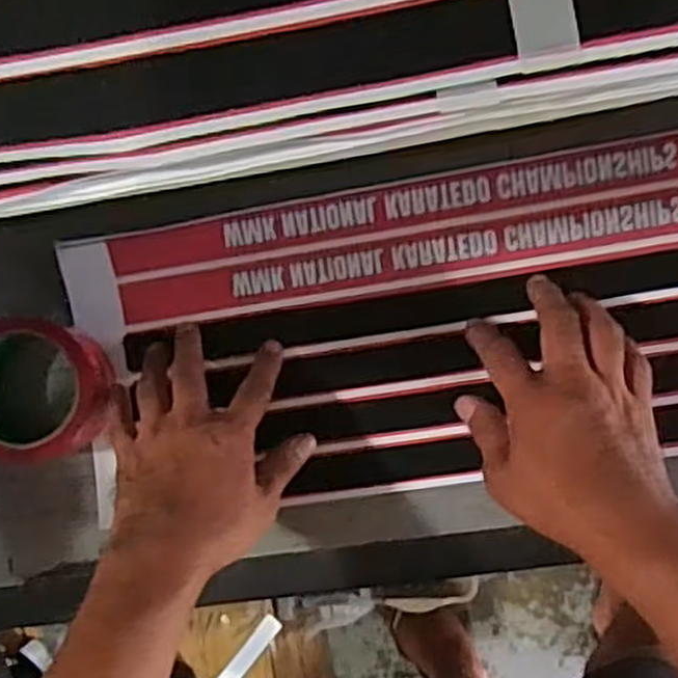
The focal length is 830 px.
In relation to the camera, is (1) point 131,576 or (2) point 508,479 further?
(2) point 508,479

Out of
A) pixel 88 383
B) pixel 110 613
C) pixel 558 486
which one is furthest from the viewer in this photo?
pixel 88 383

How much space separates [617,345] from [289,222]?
0.232 meters

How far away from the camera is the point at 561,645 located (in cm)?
133.1

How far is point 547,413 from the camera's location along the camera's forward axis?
486 mm

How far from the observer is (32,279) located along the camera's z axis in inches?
23.35

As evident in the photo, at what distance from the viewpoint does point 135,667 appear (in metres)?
0.388

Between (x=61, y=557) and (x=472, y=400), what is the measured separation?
1.041ft

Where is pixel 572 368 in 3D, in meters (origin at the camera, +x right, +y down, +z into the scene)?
(0.136, 0.018, 0.496)

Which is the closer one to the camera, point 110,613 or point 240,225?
point 110,613

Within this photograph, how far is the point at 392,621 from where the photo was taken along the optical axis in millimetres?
1302

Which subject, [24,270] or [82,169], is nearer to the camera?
[82,169]

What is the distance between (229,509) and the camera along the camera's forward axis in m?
0.476

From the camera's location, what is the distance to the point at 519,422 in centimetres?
49.3

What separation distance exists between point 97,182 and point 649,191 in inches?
16.34

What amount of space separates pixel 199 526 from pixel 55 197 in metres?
0.228

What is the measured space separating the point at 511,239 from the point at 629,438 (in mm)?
172

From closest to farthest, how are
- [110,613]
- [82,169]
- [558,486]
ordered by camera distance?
[82,169]
[110,613]
[558,486]

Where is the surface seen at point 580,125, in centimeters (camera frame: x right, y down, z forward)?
(16.0, -14.0, 58.5)

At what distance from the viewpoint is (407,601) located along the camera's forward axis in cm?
87.4

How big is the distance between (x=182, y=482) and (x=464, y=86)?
0.289 m

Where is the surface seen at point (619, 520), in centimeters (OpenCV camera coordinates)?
(14.6, 9.6, 43.7)

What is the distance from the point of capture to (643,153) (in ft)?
1.900
